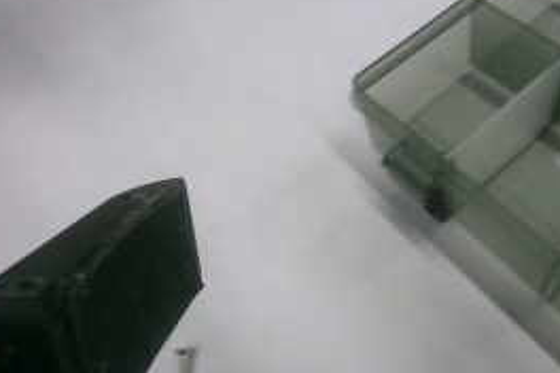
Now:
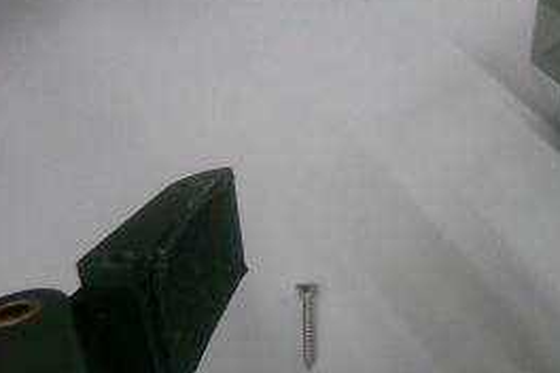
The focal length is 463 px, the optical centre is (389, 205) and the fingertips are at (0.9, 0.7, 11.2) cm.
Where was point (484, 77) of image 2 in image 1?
[338, 162]
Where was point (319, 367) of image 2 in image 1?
out of view
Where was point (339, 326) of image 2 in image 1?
out of view
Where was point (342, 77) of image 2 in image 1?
[223, 164]
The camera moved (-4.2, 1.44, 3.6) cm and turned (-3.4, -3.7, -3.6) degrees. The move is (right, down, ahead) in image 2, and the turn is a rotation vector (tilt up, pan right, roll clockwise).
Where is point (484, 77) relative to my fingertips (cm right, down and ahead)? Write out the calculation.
In image 1: (338, 162)
Lens distortion: small
Without the rotation = (338, 162) rotated by (3.4, 3.7, 3.6) degrees = (371, 132)
Parallax in x = 371 − 484 = -113 px
Pixels from centre = 371 − 389 = -18 px
Depth = (focal length × move right − pixels from centre × move ahead) / parallax = (463 × (-4.2) − (-18) × 3.6) / (-113) = (-1944.6 − (-64.8)) / (-113) = -1879.8 / (-113) = 16.6 cm
Right of the camera = (x − centre x) × depth / focal length = (484 − 389) × 16.6 / 463 = 3.4 cm
Down from the camera = (y − centre y) × depth / focal length = (77 − 205) × 16.6 / 463 = -4.6 cm
Offset = (right, down, depth) − fingertips = (3.4, -4.6, 16.6) − (0.9, 0.7, 11.2) = (2.5, -5.3, 5.4) cm
Between the fingers? no
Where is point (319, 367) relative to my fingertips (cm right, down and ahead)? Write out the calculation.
In image 1: out of view, so can't triangulate
Depth by eye ≈ 13.3 cm
Right of the camera = (x − centre x) × depth / focal length = (319 − 389) × 13.3 / 463 = -2.0 cm
Down from the camera = (y − centre y) × depth / focal length = (367 − 205) × 13.3 / 463 = 4.7 cm
Offset = (right, down, depth) − fingertips = (-2.0, 4.7, 13.3) − (0.9, 0.7, 11.2) = (-2.9, 4.0, 2.1) cm
Between the fingers? no
